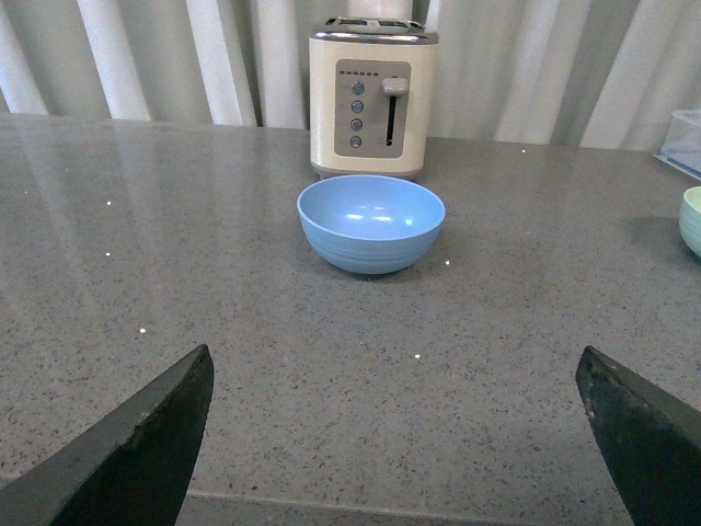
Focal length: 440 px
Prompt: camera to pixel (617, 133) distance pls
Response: 754 mm

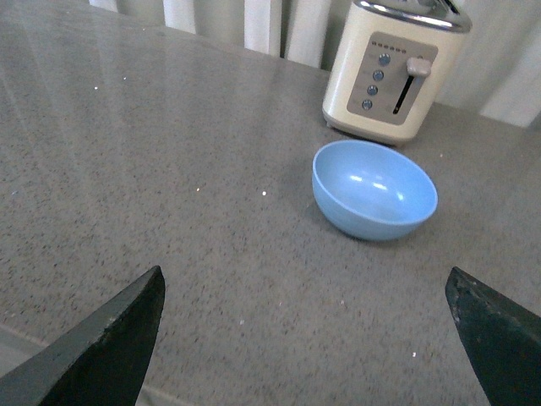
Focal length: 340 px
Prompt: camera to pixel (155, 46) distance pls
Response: 694 mm

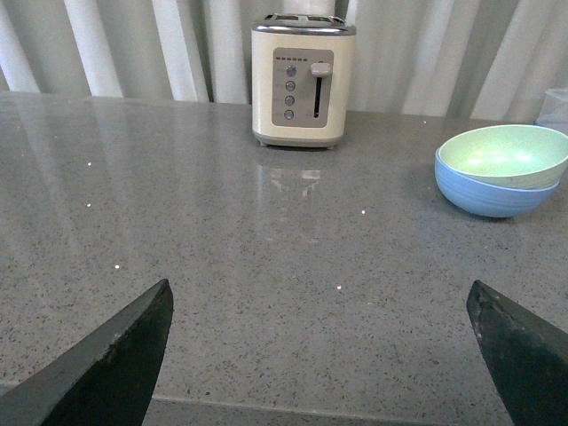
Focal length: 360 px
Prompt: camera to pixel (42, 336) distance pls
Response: 255 mm

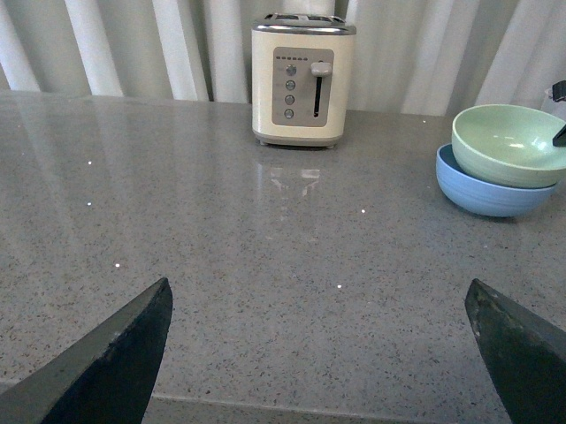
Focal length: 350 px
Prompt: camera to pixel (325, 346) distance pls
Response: 254 mm

